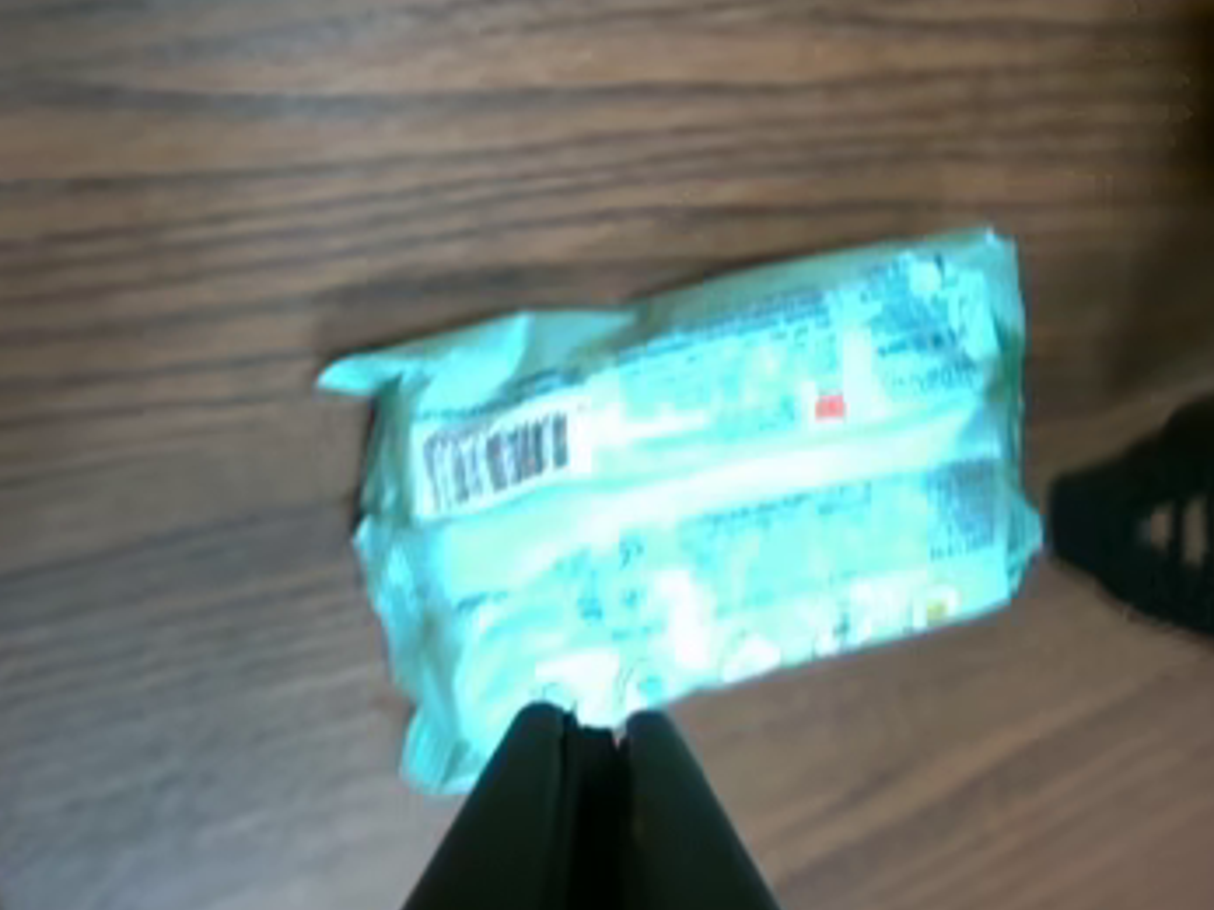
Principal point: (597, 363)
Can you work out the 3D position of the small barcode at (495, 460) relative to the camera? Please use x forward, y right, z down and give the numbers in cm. (18.4, -1.6, 1.6)
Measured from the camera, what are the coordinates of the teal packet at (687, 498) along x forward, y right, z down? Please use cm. (19.7, 1.6, 2.3)
